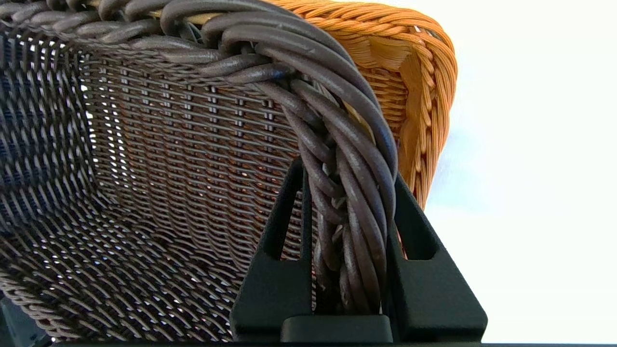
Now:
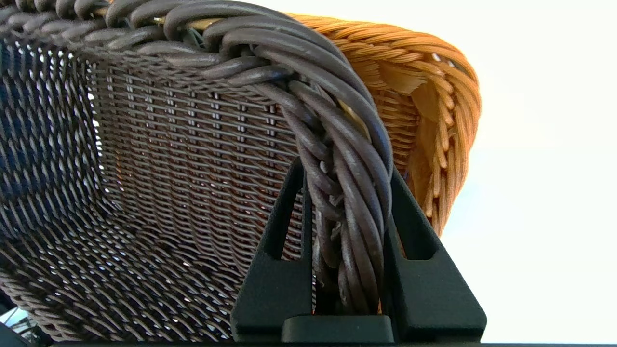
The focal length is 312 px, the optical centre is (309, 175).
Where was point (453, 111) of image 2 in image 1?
[434, 75]
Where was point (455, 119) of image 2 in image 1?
[436, 82]
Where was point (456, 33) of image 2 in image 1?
[440, 15]
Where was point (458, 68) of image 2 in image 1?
[436, 37]
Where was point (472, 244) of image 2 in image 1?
[457, 211]
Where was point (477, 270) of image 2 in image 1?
[462, 235]
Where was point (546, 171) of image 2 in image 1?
[521, 140]
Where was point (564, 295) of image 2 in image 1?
[538, 252]
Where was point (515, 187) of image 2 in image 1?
[494, 156]
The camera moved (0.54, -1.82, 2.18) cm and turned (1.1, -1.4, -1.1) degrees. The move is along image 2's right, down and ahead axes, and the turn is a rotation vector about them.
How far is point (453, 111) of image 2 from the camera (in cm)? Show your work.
Match in image 1: (434, 75)
Lens distortion: small
Corrected for the turn = (434, 75) rotated by (-1.1, 1.4, 1.1) degrees = (444, 83)
Disparity in y = 83 - 111 = -28 px
Pixels from centre = 83 - 175 = -92 px
Depth = (focal length * move down - pixels from centre * move ahead) / disparity = (312 * (-1.82) - (-92) * 2.18) / (-28) = (-567.84 - (-200.56)) / (-28) = -367.28 / (-28) = 13.1 cm
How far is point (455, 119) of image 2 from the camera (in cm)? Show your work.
Match in image 1: (436, 82)
Lens distortion: small
Corrected for the turn = (436, 82) rotated by (-1.1, 1.4, 1.1) degrees = (446, 90)
Disparity in y = 90 - 119 = -29 px
Pixels from centre = 90 - 175 = -85 px
Depth = (focal length * move down - pixels from centre * move ahead) / disparity = (312 * (-1.82) - (-85) * 2.18) / (-29) = (-567.84 - (-185.3)) / (-29) = -382.54 / (-29) = 13.2 cm
